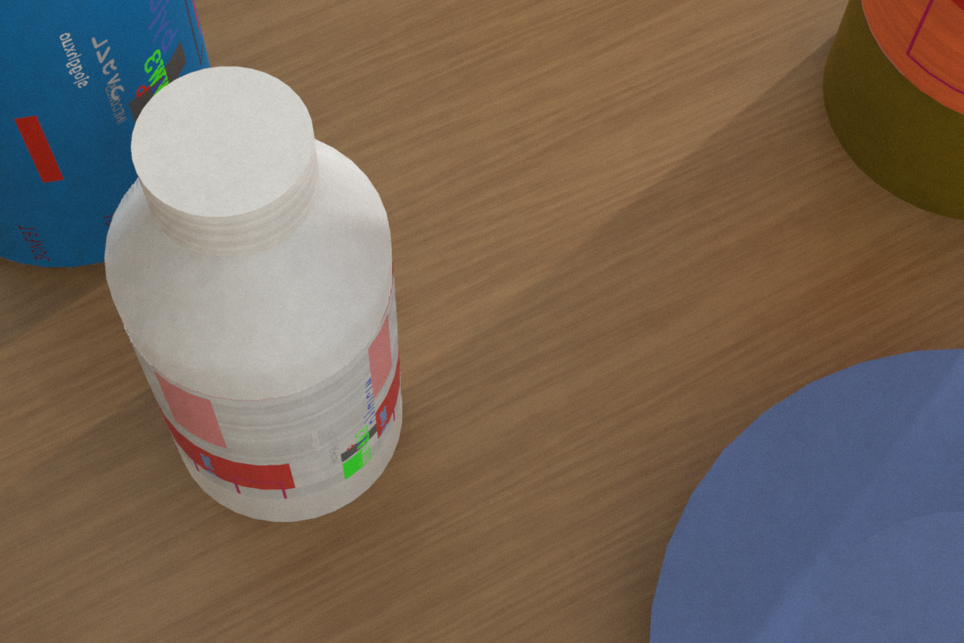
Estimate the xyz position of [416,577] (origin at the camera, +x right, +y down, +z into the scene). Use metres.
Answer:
(-0.015, 0.057, 0.323)

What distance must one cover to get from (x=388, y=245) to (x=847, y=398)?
0.12 metres

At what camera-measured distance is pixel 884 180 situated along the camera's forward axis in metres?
0.37

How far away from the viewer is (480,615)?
12.57 inches

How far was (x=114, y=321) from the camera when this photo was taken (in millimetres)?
351

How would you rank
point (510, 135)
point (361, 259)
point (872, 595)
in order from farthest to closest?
point (510, 135), point (872, 595), point (361, 259)

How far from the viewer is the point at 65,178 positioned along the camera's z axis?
1.046 ft

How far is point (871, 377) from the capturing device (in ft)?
1.07

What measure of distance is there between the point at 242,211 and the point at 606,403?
0.14 metres

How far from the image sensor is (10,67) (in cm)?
28.3

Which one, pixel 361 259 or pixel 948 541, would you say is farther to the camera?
pixel 948 541

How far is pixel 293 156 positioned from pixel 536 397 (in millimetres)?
123

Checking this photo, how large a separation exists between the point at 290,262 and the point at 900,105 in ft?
0.56

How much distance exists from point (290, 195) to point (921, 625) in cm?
17.3

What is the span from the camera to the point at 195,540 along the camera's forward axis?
0.33 meters

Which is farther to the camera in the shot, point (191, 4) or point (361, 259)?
point (191, 4)

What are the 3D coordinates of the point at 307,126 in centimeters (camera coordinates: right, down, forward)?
(-2.9, -3.3, 24.1)

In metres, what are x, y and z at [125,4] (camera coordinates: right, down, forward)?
(-0.071, -0.063, 0.289)

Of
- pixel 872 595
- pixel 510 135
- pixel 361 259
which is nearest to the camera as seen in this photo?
pixel 361 259

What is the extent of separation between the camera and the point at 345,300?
0.853ft

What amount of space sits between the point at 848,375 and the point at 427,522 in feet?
0.33

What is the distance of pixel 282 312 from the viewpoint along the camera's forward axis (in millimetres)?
253

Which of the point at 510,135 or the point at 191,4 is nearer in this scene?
the point at 191,4
